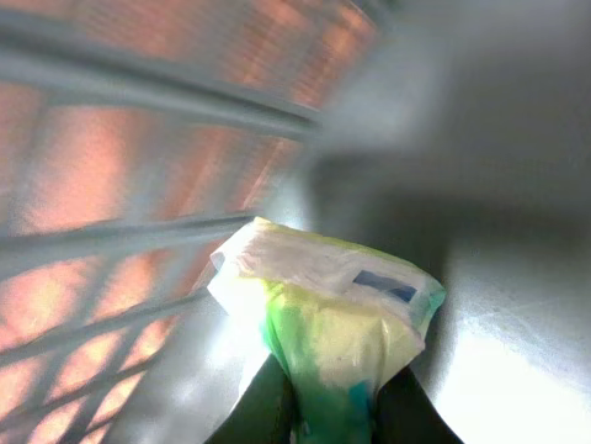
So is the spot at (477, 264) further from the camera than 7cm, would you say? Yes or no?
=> Yes
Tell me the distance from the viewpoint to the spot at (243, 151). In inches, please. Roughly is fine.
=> Estimated at 4in.
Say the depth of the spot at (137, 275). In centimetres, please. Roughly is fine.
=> That's 10cm.
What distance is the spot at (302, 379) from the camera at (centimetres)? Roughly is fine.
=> Depth: 7cm.
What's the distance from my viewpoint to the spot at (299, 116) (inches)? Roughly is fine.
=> 4in or so.
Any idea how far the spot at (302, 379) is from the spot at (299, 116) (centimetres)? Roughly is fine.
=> Looks like 6cm.
